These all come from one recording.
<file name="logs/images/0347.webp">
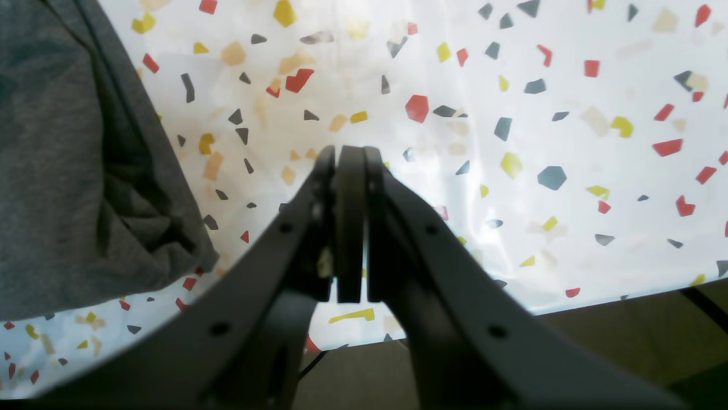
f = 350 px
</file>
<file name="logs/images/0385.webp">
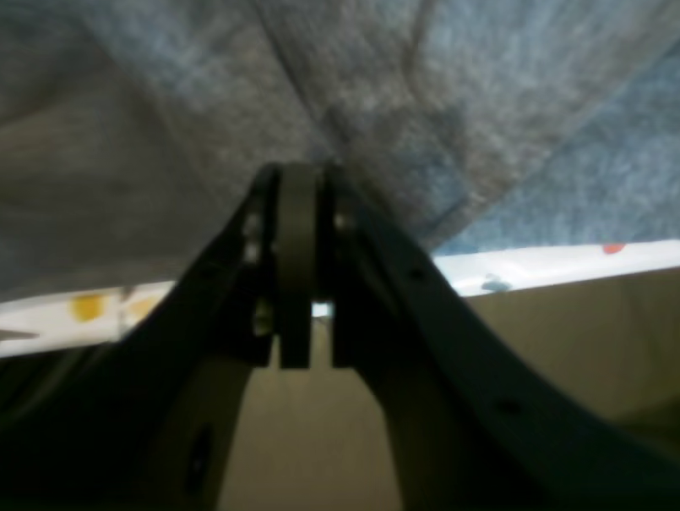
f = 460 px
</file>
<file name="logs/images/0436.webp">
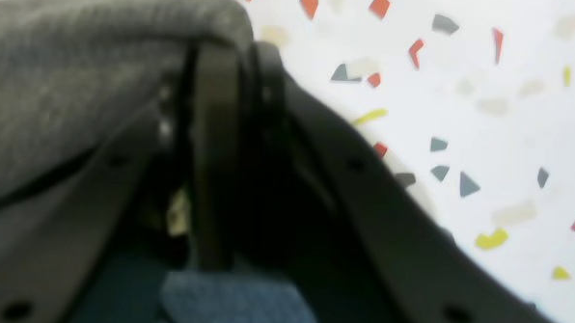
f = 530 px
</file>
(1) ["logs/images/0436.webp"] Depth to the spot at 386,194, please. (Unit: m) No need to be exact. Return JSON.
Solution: {"result_m": 0.08}
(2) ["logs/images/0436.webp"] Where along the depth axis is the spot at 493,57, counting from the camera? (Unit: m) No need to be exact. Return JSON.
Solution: {"result_m": 0.21}
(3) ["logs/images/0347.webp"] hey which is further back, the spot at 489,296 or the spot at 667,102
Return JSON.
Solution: {"result": "spot at 667,102"}
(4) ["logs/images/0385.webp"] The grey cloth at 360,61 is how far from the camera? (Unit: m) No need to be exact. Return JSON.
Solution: {"result_m": 0.13}
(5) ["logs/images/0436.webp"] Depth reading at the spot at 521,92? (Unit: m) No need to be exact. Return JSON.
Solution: {"result_m": 0.21}
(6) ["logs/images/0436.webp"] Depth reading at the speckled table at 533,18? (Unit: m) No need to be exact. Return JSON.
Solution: {"result_m": 0.21}
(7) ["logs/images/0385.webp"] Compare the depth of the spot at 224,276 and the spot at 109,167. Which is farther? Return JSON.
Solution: {"result": "spot at 109,167"}
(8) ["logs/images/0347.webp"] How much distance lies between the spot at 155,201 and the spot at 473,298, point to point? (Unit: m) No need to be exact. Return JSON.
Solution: {"result_m": 0.20}
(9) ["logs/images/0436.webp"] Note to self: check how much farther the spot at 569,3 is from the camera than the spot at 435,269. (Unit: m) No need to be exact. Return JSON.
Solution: {"result_m": 0.14}
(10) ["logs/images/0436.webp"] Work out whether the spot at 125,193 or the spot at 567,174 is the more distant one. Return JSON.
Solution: {"result": "spot at 567,174"}
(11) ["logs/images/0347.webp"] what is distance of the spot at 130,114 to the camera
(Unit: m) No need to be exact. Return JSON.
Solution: {"result_m": 0.19}
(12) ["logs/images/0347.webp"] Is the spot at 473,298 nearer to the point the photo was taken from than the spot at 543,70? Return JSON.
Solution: {"result": true}
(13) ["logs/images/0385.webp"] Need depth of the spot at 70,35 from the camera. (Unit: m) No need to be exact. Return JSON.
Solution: {"result_m": 0.13}
